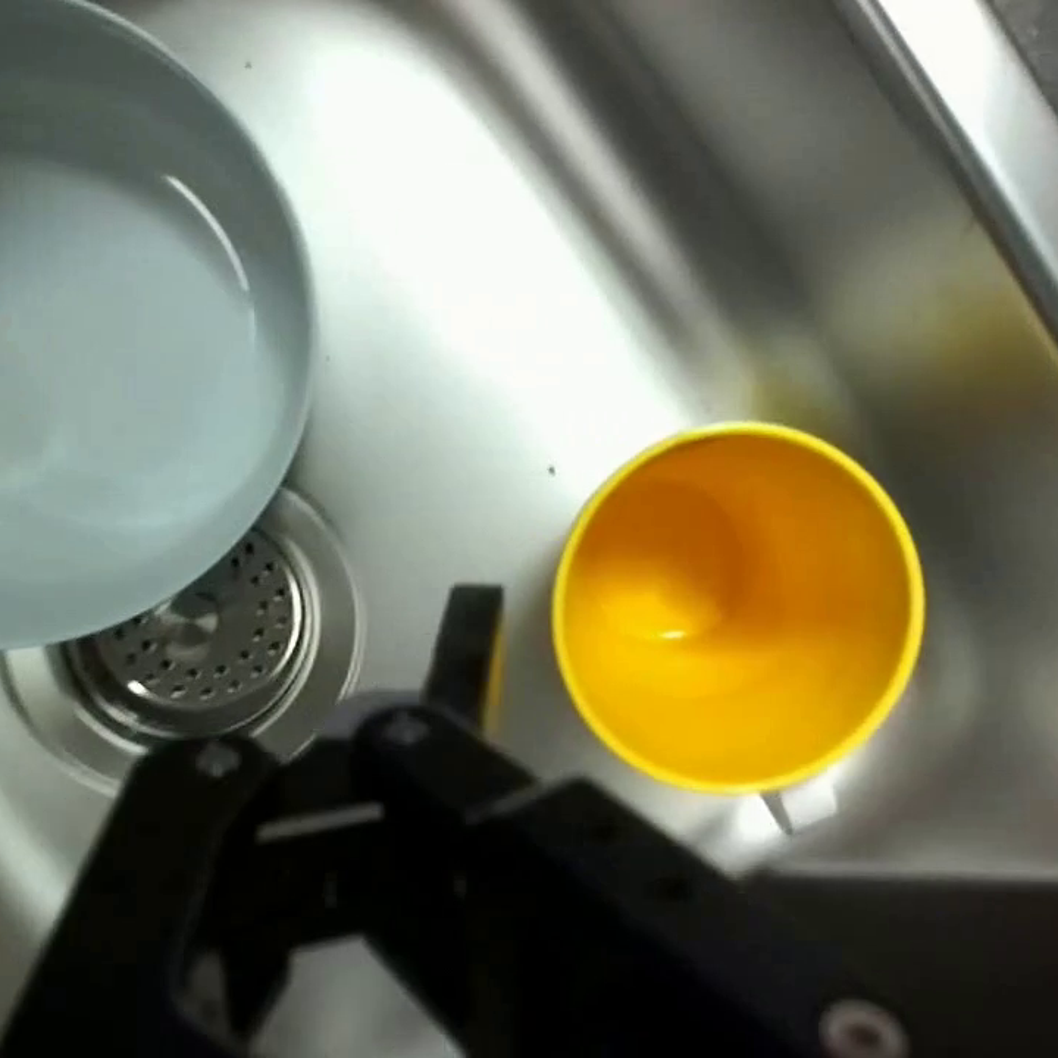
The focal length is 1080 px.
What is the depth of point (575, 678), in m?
0.291
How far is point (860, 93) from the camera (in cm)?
25.4
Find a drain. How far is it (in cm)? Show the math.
Location: (237, 659)
Edge pixels: (61, 755), (351, 583)
Span in pixels = sqrt((351 - 61)^2 + (755 - 583)^2) = 337 px
Physical span ≈ 11.3 cm
Distance from the camera = focal length * physical span / span in pixels = 1080 * 11.3 / 337 = 36.2 cm
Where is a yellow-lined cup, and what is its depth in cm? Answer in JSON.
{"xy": [739, 589], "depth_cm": 37.2}
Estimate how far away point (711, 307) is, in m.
0.367
